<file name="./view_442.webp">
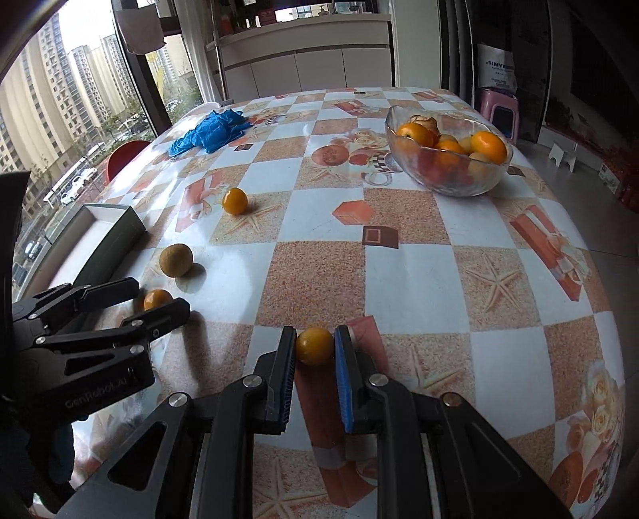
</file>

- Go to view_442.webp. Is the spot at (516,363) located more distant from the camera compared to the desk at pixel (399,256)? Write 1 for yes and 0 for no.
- 0
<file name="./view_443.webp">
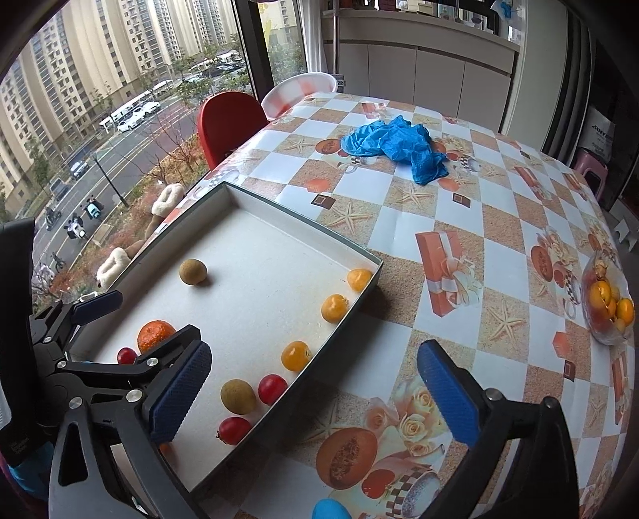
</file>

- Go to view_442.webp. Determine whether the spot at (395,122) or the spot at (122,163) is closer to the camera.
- The spot at (395,122)
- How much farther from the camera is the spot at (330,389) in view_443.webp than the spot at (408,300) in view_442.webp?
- 3.3cm
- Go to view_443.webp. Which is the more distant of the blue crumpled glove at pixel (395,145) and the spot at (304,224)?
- The blue crumpled glove at pixel (395,145)
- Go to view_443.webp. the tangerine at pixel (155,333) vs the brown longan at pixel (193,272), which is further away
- The brown longan
